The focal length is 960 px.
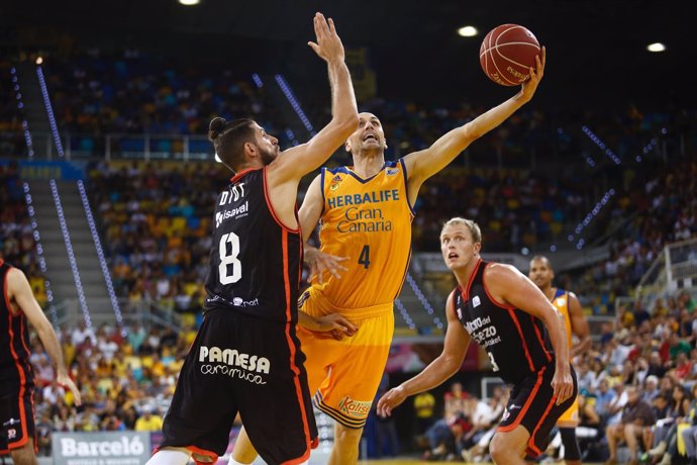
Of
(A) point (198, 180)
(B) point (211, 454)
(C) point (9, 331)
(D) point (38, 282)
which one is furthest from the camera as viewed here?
(A) point (198, 180)

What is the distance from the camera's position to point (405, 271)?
6.01m

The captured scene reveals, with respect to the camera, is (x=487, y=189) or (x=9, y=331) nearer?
(x=9, y=331)

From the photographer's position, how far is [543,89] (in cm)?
2869

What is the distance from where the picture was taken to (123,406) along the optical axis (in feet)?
49.1

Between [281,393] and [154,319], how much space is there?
45.5ft

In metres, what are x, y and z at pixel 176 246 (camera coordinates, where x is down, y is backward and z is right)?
(0.30, -21.16, -3.79)

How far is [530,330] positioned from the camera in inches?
243

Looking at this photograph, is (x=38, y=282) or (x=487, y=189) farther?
(x=487, y=189)

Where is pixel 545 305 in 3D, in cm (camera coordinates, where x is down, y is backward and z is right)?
(45, -596, 123)

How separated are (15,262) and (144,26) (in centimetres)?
823

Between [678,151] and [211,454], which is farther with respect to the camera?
[678,151]

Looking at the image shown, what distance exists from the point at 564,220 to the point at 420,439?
9074mm

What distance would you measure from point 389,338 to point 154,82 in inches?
873

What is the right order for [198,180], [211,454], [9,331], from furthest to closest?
[198,180], [9,331], [211,454]

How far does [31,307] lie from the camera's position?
6500 millimetres

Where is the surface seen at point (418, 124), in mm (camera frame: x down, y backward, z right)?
(-3080, -27516, 2010)

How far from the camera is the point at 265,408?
4.49 m

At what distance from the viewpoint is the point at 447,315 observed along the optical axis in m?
6.73

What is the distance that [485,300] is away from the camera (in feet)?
20.4

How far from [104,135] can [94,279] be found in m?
4.11

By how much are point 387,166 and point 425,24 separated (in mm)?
19238

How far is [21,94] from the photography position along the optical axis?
2508cm
